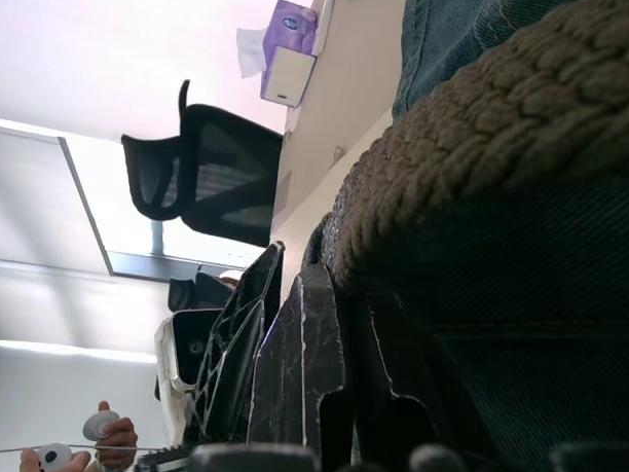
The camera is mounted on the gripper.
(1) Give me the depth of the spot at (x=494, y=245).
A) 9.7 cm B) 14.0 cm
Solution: A
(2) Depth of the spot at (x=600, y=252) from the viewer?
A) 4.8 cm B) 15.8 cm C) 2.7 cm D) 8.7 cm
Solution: D
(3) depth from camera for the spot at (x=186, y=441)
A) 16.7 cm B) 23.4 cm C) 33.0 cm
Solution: A
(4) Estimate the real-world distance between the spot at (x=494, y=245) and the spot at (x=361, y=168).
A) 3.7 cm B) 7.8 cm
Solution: A
